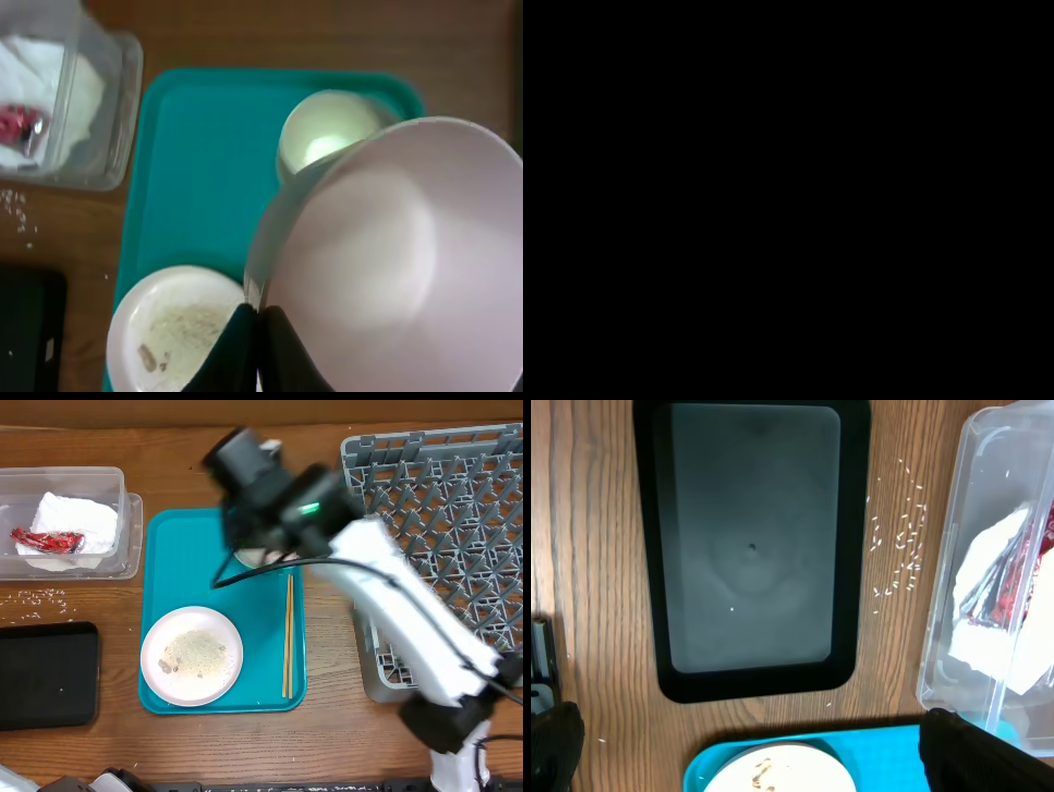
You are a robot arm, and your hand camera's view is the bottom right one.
Projected onto the approach axis, the distance from the fingertips to the black tray at (752, 542) comes to 9.9 in.
